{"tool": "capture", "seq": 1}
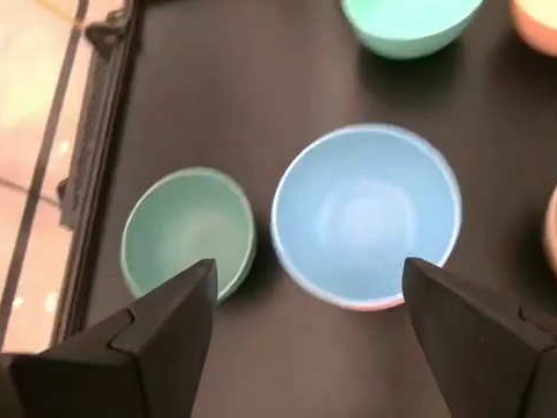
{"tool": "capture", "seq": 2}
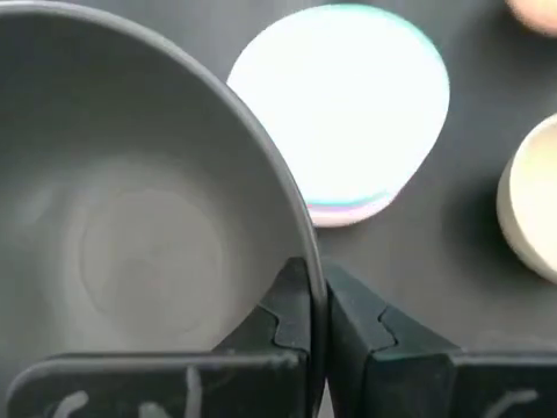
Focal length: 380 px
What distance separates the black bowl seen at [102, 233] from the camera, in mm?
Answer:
142 mm.
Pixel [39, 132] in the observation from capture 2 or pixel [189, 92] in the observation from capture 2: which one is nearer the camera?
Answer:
Pixel [189, 92] in the observation from capture 2.
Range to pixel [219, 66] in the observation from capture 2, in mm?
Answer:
414 mm.
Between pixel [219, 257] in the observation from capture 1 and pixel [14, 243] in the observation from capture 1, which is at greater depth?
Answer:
Pixel [14, 243] in the observation from capture 1.
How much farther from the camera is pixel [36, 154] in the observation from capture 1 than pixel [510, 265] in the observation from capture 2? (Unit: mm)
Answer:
1418 mm.
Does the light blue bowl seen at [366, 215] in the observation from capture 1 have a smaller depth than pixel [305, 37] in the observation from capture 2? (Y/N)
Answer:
N.
